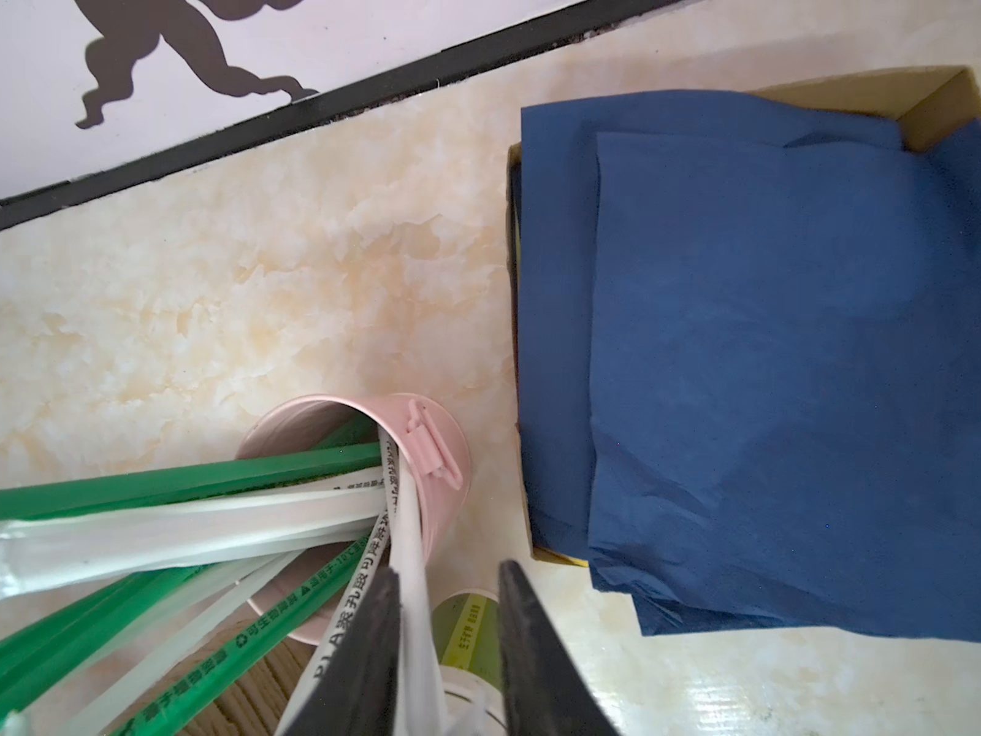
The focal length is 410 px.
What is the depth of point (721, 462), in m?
0.183
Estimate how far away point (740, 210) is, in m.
0.195
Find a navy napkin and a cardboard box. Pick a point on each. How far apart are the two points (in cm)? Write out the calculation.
Navy napkin: at (798, 351), depth ≈ 18.8 cm
Cardboard box: at (933, 96), depth ≈ 19.6 cm
Gap across the image ≈ 13.3 cm
Depth gap = 19.6 − 18.8 = 0.8 cm
Distance = √(gap across the image² + depth gap²) = √(13.3² + 0.8²) = 13.3 cm
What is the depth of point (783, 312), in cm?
19.0
